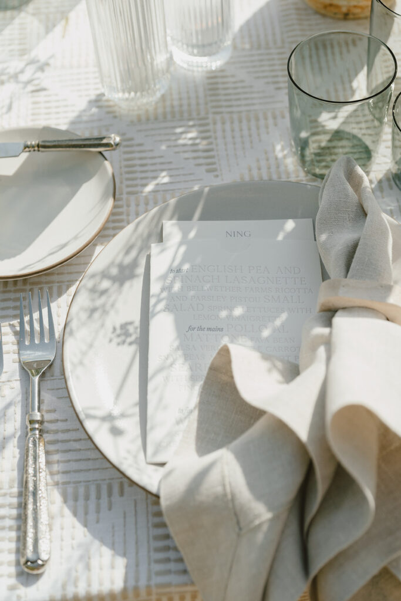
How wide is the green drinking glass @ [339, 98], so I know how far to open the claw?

3.0 in

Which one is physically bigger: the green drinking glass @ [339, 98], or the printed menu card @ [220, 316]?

the printed menu card

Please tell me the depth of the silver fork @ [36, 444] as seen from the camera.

23.2 in

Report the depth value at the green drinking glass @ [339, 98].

29.8 in

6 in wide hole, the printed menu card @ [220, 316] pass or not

yes

